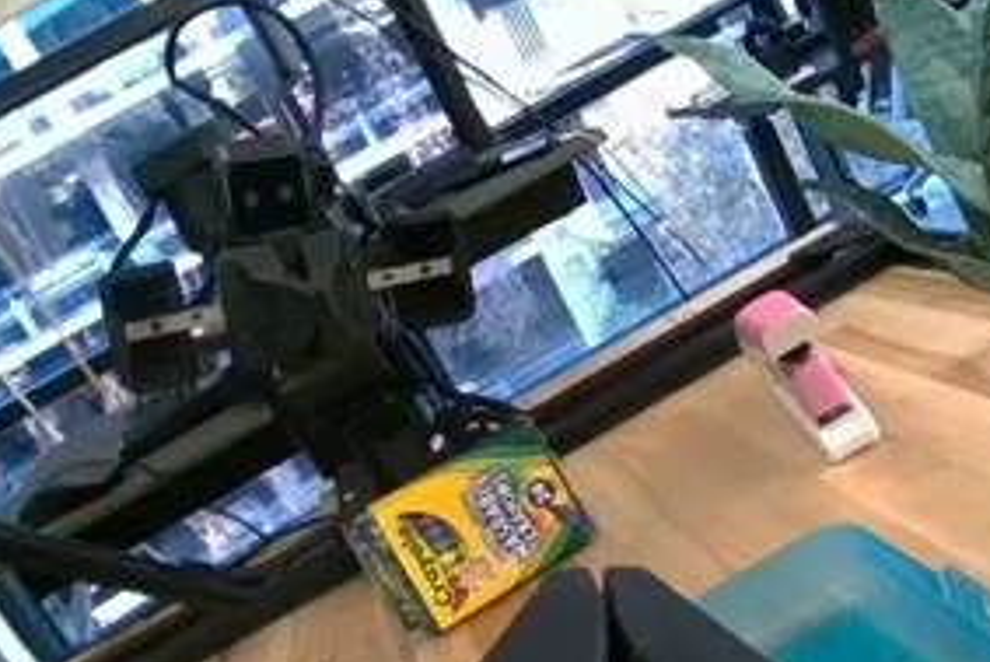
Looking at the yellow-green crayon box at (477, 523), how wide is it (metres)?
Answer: 0.081 m, roughly.
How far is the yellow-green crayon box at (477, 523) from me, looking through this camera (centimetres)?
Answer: Roughly 62.5 cm from the viewpoint.
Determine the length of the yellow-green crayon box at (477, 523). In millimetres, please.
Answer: Somewhere around 121 mm.
